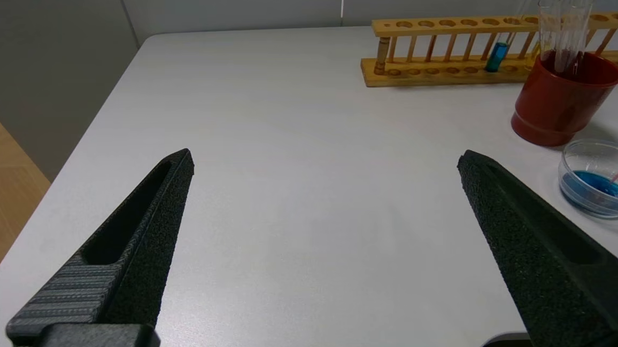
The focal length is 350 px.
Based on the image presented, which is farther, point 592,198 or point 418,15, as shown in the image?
point 418,15

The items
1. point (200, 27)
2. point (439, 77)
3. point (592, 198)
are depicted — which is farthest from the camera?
point (200, 27)

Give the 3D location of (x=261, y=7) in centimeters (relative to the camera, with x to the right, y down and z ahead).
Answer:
(-7.4, -26.1, 53.4)

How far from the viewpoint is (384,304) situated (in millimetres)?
247

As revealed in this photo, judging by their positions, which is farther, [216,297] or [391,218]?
[391,218]

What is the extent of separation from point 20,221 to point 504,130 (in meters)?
1.235

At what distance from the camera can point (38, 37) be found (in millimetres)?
553

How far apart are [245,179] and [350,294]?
0.146 m

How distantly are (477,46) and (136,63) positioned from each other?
0.499 meters

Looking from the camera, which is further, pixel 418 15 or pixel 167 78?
pixel 418 15

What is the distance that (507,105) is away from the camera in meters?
0.422

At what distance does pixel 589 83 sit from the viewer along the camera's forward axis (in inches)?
13.48

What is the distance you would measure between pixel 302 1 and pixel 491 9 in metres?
0.320

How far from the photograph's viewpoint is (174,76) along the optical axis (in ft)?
1.506

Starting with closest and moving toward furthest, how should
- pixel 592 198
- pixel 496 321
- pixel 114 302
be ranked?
1. pixel 114 302
2. pixel 496 321
3. pixel 592 198

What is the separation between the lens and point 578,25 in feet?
1.025

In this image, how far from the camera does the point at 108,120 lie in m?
0.392

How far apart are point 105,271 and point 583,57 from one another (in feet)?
1.401

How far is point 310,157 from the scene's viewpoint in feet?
1.153

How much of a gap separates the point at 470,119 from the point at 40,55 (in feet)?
2.277

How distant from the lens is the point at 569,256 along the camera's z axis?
7.3 cm

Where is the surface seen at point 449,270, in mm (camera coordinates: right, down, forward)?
(107, 75, 267)

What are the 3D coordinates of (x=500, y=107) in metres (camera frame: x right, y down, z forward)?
(0.230, -0.079, 0.419)
